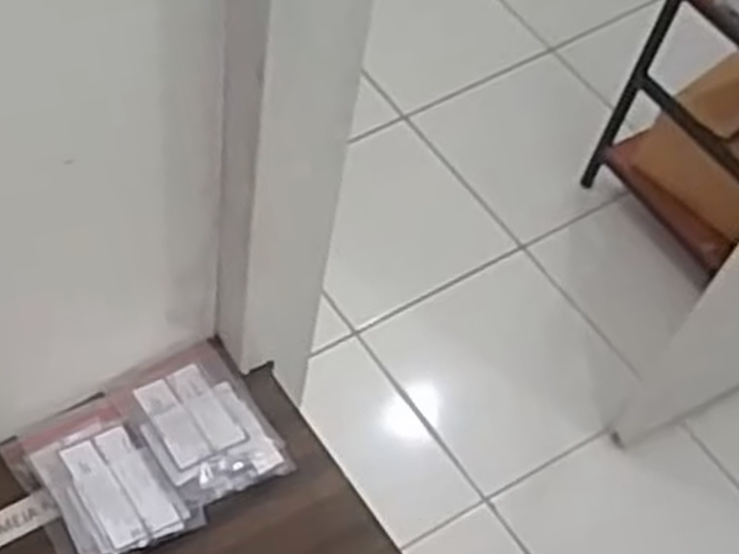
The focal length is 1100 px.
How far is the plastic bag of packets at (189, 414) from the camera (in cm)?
63.5
